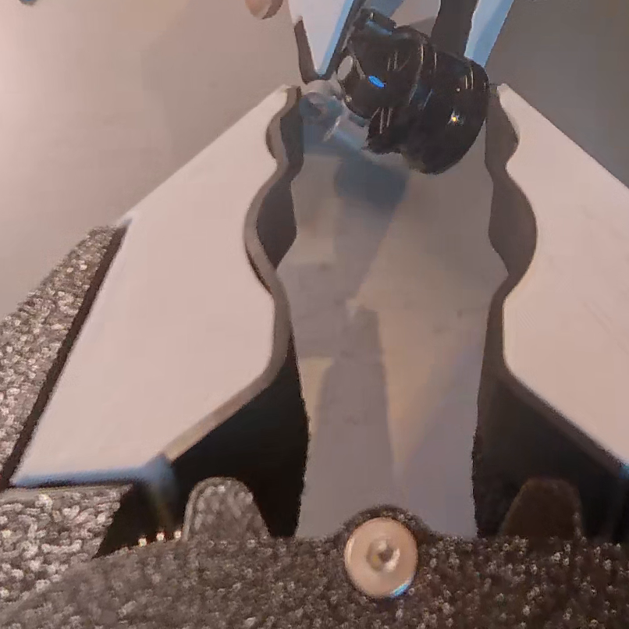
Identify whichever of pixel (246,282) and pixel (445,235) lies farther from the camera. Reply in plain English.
Of pixel (246,282) and pixel (445,235), the one with the larger depth is pixel (445,235).
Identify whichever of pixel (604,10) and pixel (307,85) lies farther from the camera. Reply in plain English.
Of pixel (604,10) and pixel (307,85), the one with the larger depth is pixel (604,10).
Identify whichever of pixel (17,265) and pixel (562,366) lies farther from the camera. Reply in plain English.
Of pixel (17,265) and pixel (562,366), the one with the larger depth is pixel (17,265).
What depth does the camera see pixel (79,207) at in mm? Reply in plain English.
In this image, the depth of pixel (79,207) is roughly 206 millimetres.
